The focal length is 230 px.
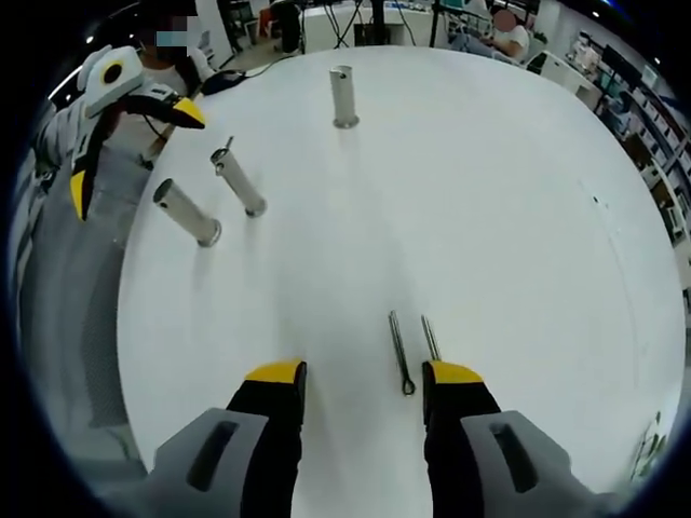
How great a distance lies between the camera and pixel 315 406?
0.376 feet

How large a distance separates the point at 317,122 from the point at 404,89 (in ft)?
0.442

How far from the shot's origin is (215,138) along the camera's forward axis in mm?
218

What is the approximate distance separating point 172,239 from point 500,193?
0.993ft

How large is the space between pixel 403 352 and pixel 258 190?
16.7cm

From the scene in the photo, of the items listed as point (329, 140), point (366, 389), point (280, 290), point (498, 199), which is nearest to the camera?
point (366, 389)

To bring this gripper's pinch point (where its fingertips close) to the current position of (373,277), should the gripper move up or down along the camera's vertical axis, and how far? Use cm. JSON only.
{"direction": "up", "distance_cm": 5.2}

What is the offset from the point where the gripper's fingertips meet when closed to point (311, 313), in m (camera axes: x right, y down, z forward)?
(-0.032, -0.031, 0.011)

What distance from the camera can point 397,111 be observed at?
21.1 centimetres

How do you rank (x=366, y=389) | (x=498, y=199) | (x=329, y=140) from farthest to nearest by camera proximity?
(x=329, y=140) → (x=498, y=199) → (x=366, y=389)

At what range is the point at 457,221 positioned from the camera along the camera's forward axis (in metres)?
0.155

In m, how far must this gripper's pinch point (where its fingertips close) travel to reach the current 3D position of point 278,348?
0.053

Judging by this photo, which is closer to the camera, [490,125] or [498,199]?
[498,199]

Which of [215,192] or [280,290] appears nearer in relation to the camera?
[280,290]

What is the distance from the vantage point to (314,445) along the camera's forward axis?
0.343 ft

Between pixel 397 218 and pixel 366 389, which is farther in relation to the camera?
pixel 397 218

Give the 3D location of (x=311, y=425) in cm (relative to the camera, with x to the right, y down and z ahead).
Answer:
(-2.7, 9.8, 11.0)

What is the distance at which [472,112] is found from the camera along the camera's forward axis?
0.701ft

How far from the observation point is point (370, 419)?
0.362ft

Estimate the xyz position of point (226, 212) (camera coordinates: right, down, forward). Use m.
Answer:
(-0.112, -0.043, 0.169)

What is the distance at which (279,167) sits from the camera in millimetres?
184

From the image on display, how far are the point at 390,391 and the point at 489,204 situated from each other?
157 millimetres

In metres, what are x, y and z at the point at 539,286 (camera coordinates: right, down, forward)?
(0.139, 0.018, 0.133)

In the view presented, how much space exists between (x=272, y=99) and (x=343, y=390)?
1.123 ft

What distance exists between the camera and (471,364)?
0.119 metres

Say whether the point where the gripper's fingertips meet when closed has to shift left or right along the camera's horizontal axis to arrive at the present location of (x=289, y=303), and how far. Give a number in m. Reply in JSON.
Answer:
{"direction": "left", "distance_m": 0.046}

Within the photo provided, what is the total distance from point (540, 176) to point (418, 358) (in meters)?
0.225
